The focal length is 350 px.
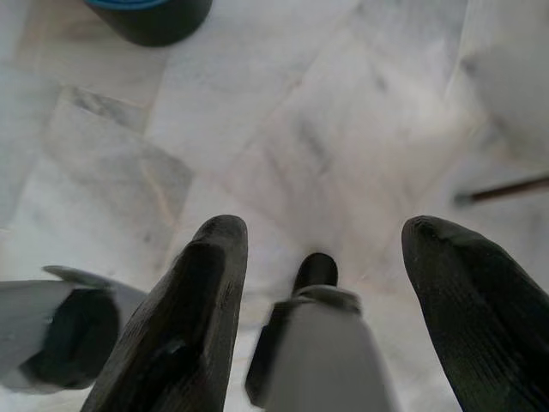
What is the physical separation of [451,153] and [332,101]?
0.24 m

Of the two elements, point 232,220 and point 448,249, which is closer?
point 448,249

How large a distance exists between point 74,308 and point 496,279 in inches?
13.09

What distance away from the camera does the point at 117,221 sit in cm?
66.3

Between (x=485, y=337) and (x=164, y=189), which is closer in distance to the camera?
(x=485, y=337)

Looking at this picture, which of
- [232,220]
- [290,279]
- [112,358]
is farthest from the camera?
[290,279]

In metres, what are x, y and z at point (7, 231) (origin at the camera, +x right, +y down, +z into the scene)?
(-0.526, 0.056, 0.677)

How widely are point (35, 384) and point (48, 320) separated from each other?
0.170ft

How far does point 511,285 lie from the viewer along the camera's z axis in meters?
0.06

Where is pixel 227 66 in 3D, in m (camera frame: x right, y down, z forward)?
(-0.089, -0.262, 0.661)

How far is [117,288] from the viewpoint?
0.37 meters

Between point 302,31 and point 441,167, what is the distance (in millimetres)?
366

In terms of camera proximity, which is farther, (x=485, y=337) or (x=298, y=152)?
(x=298, y=152)

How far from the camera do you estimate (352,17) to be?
652 millimetres

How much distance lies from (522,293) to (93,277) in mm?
393

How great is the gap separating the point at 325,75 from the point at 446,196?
31.5cm

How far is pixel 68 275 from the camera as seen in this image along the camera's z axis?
1.171 feet

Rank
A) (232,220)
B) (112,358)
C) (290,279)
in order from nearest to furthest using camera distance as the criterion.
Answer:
(112,358) < (232,220) < (290,279)

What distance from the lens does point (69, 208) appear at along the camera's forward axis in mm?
670

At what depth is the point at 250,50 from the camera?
25.98 inches

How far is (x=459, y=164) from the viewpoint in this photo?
2.067ft

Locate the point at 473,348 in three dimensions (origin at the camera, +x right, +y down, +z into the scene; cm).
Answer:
(3.8, 2.8, 6.6)

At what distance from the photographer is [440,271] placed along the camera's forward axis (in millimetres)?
78
